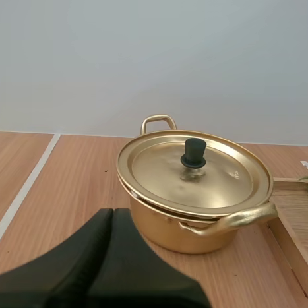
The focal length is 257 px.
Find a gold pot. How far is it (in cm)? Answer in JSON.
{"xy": [193, 219], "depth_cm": 22.1}
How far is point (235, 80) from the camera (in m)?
0.44
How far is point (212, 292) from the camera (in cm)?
23.9
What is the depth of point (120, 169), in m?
0.28
